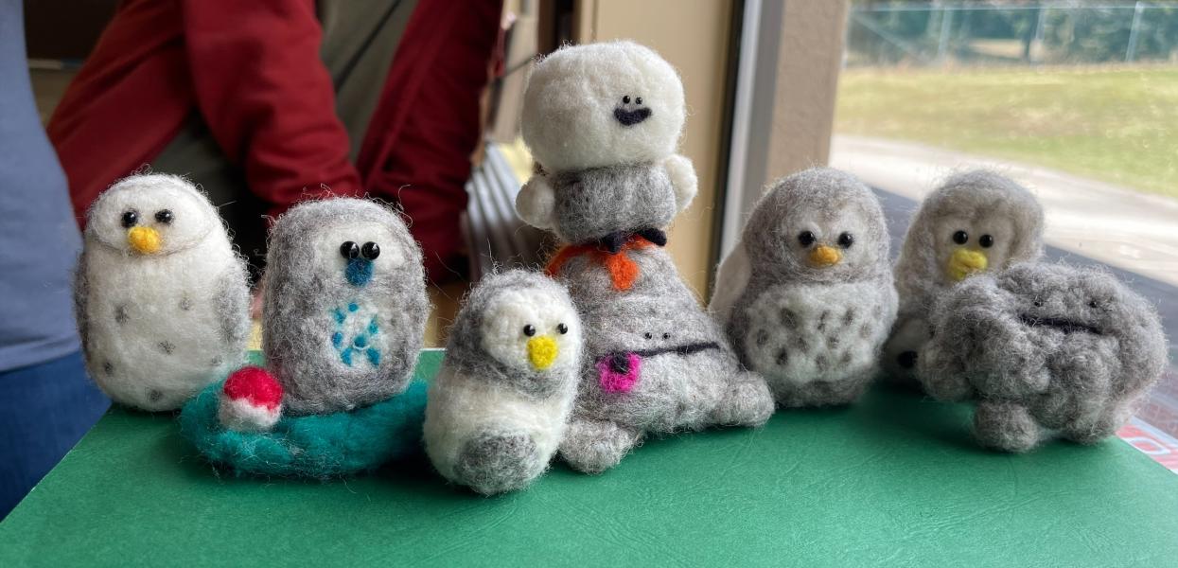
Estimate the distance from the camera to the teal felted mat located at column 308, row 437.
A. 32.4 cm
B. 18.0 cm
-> A. 32.4 cm
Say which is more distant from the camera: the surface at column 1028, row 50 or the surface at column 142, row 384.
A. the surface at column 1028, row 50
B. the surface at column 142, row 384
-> A. the surface at column 1028, row 50
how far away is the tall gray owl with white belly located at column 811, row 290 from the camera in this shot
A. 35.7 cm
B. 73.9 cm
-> A. 35.7 cm
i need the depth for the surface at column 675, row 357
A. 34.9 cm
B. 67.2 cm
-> A. 34.9 cm
